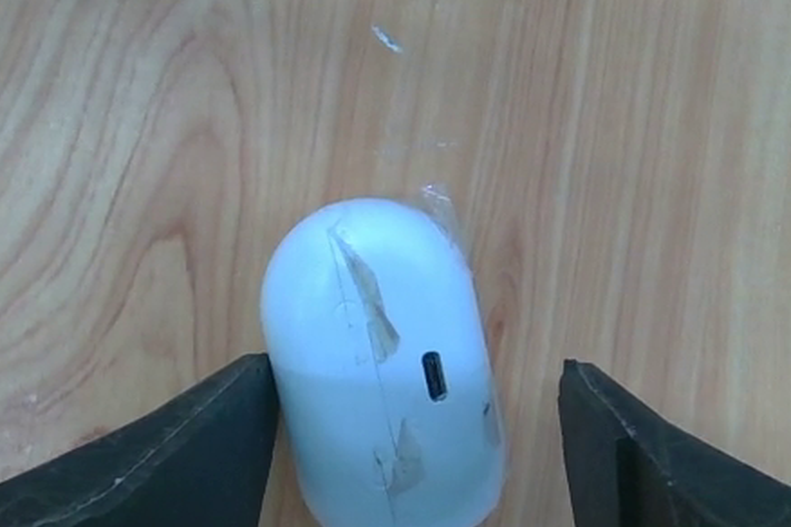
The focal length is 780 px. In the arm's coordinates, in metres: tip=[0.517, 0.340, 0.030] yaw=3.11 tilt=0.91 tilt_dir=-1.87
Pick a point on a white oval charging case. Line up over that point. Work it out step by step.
White oval charging case: pixel (385, 372)
Spot straight below the gripper: (416, 381)
Error right in the image ≈ -0.010 m
Error up in the image ≈ 0.004 m
Image right, in the arm's axes = (cos(yaw), sin(yaw)) = (cos(3.11), sin(3.11)) = (-1.000, 0.032)
Image up, in the arm's axes = (-sin(yaw), cos(yaw)) = (-0.032, -1.000)
Move = error right * image right + error up * image up = -0.010 * (-1.000, 0.032) + 0.004 * (-0.032, -1.000) = (0.010, -0.004) m
New position = tip + move = (0.517, 0.340) + (0.010, -0.004) = (0.527, 0.336) m
Distance to move = sqrt(0.010^2 + (-0.004)^2) = 0.011 m
Lined up to begin with (within 0.02 m)? 0.011 < 0.02, so yes
